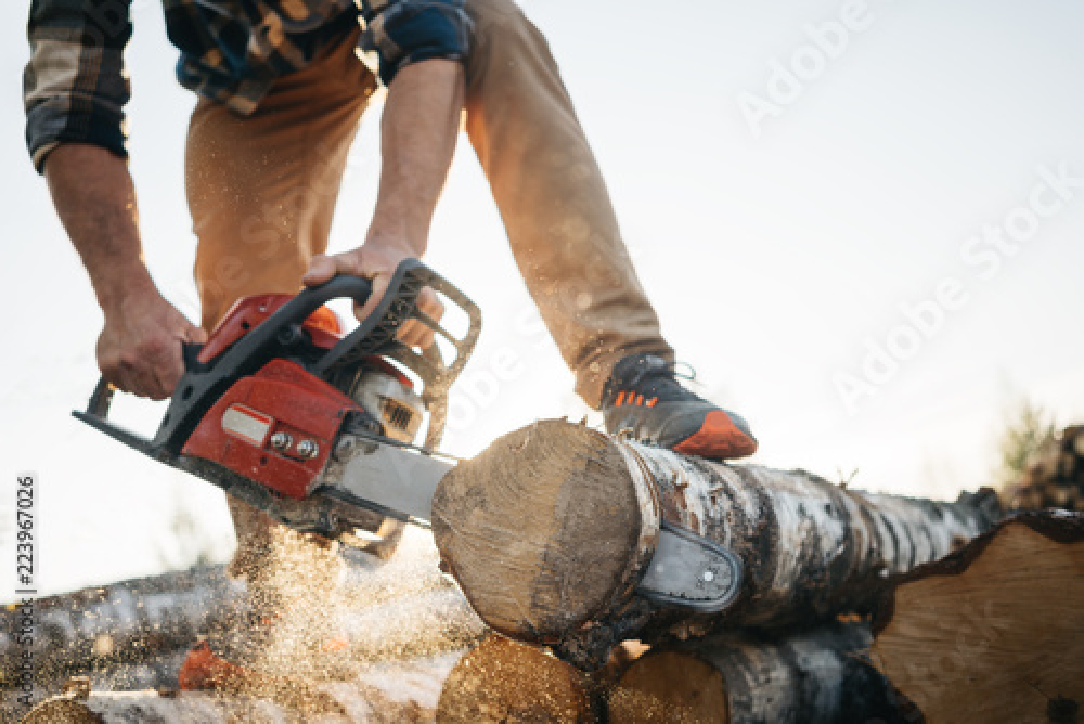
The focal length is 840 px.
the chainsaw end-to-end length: 89.9 centimeters
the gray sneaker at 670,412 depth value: 113.2 centimeters
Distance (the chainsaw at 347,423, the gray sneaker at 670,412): 43.0 centimeters
